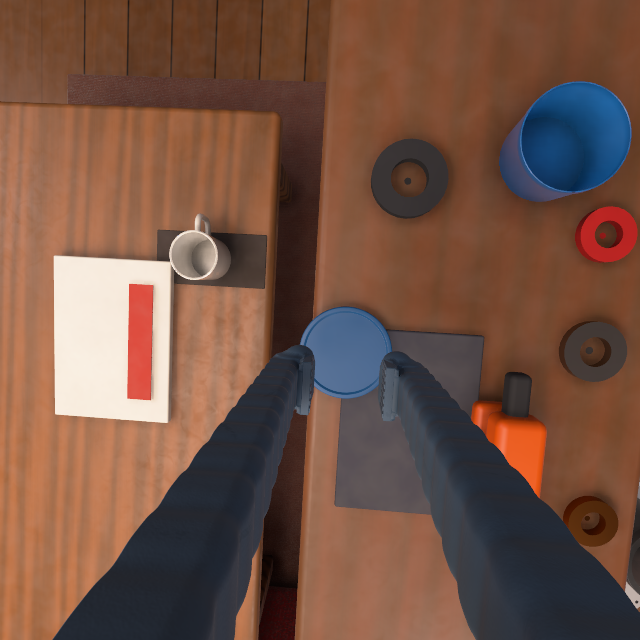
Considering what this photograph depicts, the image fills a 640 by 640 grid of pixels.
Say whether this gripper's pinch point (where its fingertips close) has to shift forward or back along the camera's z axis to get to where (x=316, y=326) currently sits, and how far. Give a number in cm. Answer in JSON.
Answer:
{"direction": "forward", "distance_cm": 15.0}

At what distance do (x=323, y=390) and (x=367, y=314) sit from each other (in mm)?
103

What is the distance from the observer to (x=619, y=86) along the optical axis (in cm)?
41.7

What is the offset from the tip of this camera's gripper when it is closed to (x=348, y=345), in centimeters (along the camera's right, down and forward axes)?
(1.3, -1.7, 15.0)

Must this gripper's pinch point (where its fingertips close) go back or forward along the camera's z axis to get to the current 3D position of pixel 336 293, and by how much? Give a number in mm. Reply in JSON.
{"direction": "forward", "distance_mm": 153}

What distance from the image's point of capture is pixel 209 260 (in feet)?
2.59

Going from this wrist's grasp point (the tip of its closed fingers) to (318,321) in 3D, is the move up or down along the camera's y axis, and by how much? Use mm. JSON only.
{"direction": "up", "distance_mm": 45}

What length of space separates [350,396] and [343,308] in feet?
0.34

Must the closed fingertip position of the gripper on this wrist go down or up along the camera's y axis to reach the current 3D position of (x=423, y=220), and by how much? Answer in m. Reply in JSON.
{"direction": "up", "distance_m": 0.161}

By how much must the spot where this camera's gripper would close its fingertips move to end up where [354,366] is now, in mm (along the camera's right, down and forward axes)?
(20, 7, 151)

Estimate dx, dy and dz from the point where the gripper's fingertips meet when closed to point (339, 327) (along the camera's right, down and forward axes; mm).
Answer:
(2, -38, 149)

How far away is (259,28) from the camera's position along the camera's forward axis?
117.8 cm

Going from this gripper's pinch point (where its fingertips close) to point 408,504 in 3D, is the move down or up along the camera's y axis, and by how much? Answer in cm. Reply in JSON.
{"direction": "down", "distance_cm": 17.4}

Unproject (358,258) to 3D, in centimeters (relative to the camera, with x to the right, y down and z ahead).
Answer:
(4.5, -7.1, 44.7)

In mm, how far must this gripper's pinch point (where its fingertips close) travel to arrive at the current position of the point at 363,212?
225

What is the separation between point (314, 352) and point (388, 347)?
0.282ft

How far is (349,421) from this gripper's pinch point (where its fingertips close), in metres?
0.17

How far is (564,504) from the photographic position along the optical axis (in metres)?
0.46

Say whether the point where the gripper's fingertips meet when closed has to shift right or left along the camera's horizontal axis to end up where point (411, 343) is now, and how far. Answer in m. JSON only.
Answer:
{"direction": "right", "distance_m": 0.085}

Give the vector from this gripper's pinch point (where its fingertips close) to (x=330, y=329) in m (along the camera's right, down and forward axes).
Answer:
(-0.008, -0.036, 0.149)
